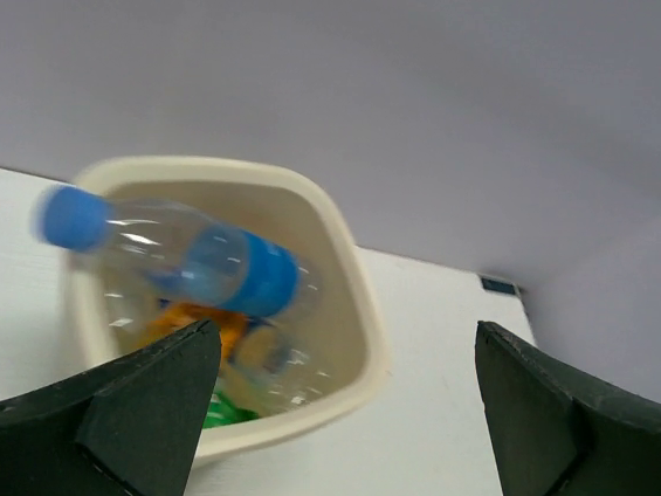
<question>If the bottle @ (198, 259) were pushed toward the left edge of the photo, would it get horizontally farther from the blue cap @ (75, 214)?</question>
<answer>no</answer>
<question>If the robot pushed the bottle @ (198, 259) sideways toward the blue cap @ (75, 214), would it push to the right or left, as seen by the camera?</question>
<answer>left</answer>
